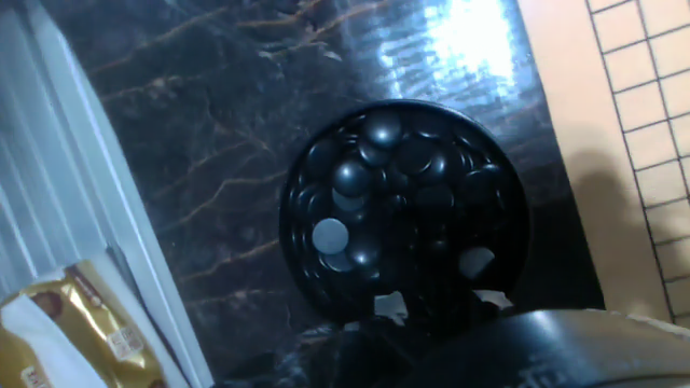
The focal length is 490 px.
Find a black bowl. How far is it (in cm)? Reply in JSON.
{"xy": [404, 210], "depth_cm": 25.5}
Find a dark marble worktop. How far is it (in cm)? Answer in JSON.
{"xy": [194, 119], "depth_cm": 30.9}
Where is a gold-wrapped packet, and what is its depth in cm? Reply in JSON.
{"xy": [77, 330], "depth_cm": 28.9}
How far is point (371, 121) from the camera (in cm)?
24.4
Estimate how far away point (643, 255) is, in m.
0.277
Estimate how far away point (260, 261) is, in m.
0.320
